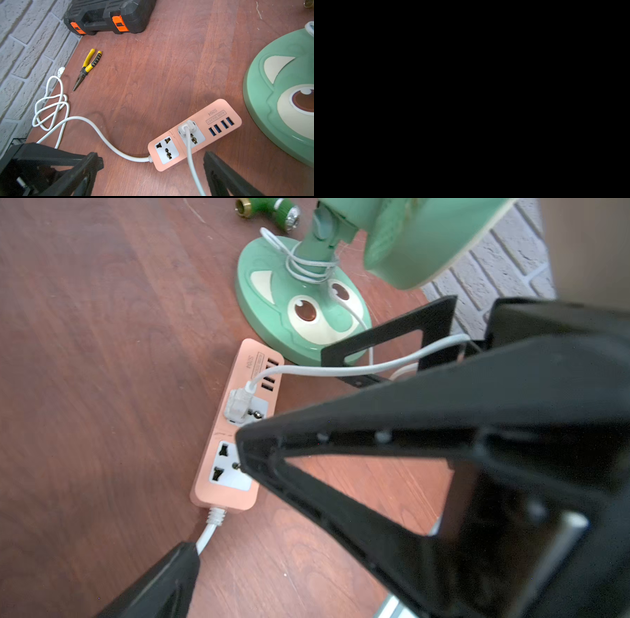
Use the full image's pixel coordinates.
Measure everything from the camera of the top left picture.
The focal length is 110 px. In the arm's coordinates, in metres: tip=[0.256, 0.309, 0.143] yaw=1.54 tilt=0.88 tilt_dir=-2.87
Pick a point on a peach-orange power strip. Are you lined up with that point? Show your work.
Peach-orange power strip: at (195, 134)
Where the gripper would land if lowered straight down: (174, 150)
Gap right in the picture ≈ 0.037 m
Gap up in the picture ≈ 0.025 m
Picture right, in the arm's axes = (cos(yaw), sin(yaw)) = (cos(1.54), sin(1.54)) = (0.031, 1.000)
Picture up, in the arm's axes = (-sin(yaw), cos(yaw)) = (-1.000, 0.031)
Move = gap right × picture right + gap up × picture up = 0.037 × (0.031, 1.000) + 0.025 × (-1.000, 0.031) = (-0.024, 0.038) m
Target = tip + move = (0.256, 0.309) + (-0.024, 0.038) = (0.232, 0.347) m
Length of the move = √((-0.024)² + 0.038²) = 0.045 m
Lined up (within 0.02 m)? 0.045 ≥ 0.02, so no
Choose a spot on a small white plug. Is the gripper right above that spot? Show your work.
Small white plug: at (187, 124)
Where the gripper would land if lowered straight down: (174, 150)
Gap right in the picture ≈ 0.027 m
Gap up in the picture ≈ 0.038 m
Picture right, in the arm's axes = (cos(yaw), sin(yaw)) = (cos(1.54), sin(1.54)) = (0.031, 1.000)
Picture up, in the arm's axes = (-sin(yaw), cos(yaw)) = (-1.000, 0.031)
Move = gap right × picture right + gap up × picture up = 0.027 × (0.031, 1.000) + 0.038 × (-1.000, 0.031) = (-0.037, 0.028) m
Target = tip + move = (0.256, 0.309) + (-0.037, 0.028) = (0.219, 0.337) m
Length of the move = √((-0.037)² + 0.028²) = 0.046 m
Lined up (within 0.02 m)? 0.046 ≥ 0.02, so no
